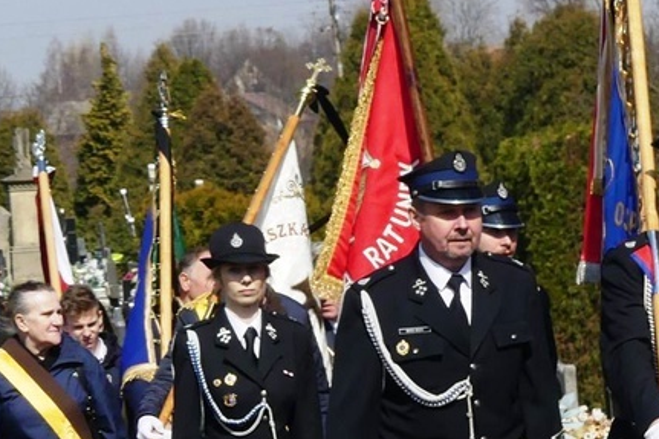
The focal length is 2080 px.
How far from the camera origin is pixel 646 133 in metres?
7.48

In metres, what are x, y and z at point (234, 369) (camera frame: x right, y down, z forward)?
(-0.37, 0.58, 8.05)

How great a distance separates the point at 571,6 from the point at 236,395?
34.3 metres

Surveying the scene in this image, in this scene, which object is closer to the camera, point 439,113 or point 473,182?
point 473,182

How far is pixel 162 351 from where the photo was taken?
10.3 meters

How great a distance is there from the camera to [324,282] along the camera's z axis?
35.7ft

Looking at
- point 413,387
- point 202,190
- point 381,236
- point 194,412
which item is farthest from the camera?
point 202,190

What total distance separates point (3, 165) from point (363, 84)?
50.2 m

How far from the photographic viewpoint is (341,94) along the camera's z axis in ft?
117

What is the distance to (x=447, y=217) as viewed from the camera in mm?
6913

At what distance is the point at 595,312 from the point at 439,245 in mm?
12365

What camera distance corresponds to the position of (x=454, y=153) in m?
6.98

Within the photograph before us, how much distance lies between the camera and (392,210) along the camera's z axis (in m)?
10.6

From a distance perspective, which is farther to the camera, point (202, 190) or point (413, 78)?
point (202, 190)

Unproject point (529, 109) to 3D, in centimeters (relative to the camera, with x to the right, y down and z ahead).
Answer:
(383, -210, 3968)

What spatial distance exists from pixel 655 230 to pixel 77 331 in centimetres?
433

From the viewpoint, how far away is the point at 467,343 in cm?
685

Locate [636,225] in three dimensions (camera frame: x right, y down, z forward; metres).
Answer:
(1.19, 0.02, 8.07)

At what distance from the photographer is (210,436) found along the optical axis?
319 inches

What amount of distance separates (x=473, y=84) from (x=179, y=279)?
38068 mm

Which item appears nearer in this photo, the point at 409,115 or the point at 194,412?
the point at 194,412

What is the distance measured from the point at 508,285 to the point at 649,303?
59 centimetres

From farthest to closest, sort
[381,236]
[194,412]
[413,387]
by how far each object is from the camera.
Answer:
[381,236], [194,412], [413,387]
